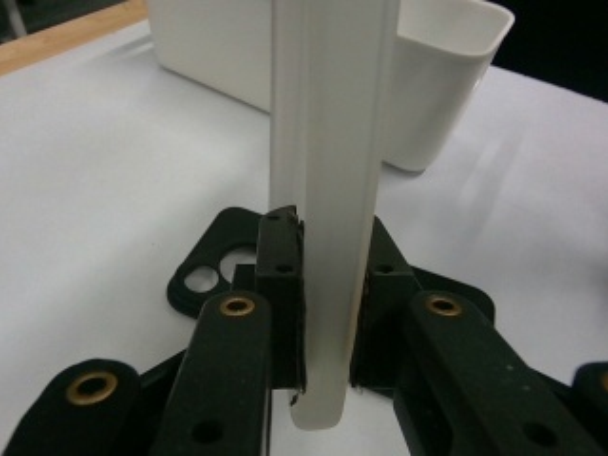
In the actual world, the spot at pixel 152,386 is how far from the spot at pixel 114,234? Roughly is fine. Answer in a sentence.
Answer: The spot at pixel 152,386 and the spot at pixel 114,234 sit about 20 centimeters from each other.
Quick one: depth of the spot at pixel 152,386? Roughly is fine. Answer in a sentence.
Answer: The spot at pixel 152,386 lies at roughly 6 centimeters from the camera.
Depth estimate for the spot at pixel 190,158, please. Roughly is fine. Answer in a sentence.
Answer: Looking through the camera, the spot at pixel 190,158 is about 29 centimeters away.
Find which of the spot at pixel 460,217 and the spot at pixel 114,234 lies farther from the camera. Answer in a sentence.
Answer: Of the spot at pixel 460,217 and the spot at pixel 114,234, the one with the larger depth is the spot at pixel 460,217.
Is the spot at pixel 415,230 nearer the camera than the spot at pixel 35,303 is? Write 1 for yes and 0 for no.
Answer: 0
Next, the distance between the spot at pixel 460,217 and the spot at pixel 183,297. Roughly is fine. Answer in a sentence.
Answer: Between the spot at pixel 460,217 and the spot at pixel 183,297, the distance is 19 centimeters.
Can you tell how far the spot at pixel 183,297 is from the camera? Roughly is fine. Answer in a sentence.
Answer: From the look of it, the spot at pixel 183,297 is 20 centimeters from the camera.
